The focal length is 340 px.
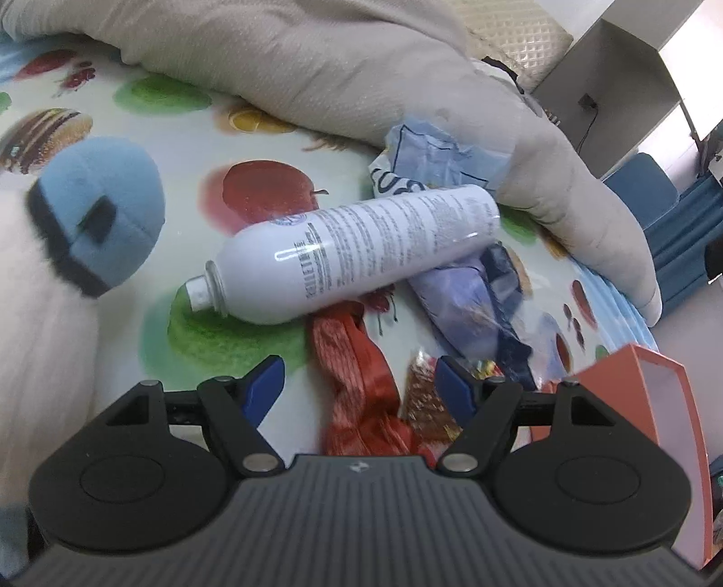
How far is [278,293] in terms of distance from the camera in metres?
0.171

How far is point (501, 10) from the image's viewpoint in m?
1.102

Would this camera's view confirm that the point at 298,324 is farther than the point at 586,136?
No

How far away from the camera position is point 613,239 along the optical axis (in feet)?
1.752

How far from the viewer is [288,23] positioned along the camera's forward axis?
0.269 meters

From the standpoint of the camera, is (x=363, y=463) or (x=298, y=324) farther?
(x=298, y=324)

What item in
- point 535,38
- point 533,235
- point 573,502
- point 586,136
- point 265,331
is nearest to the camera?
point 573,502

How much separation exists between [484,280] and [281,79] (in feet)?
0.876

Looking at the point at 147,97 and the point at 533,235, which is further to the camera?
the point at 533,235

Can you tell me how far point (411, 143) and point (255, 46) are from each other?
185mm

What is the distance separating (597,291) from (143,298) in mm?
691

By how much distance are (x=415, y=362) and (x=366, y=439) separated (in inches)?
3.32

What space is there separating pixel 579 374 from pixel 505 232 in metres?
0.253

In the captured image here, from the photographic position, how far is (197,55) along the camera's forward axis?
24.6 centimetres

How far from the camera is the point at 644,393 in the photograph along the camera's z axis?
185mm

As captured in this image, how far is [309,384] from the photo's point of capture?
7.83 inches

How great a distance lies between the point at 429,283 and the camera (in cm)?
25.5

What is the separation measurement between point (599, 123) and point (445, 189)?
195.2 cm

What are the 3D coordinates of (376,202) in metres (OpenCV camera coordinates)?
(0.009, -0.053, 0.217)

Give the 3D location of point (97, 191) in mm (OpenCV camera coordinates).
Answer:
(-87, -30, 83)

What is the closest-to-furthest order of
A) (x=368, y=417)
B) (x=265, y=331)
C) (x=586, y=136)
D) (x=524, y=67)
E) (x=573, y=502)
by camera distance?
(x=573, y=502) < (x=368, y=417) < (x=265, y=331) < (x=524, y=67) < (x=586, y=136)

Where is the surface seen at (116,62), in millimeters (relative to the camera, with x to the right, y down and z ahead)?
(-294, -264, 256)

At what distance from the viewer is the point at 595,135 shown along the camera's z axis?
146.8 centimetres
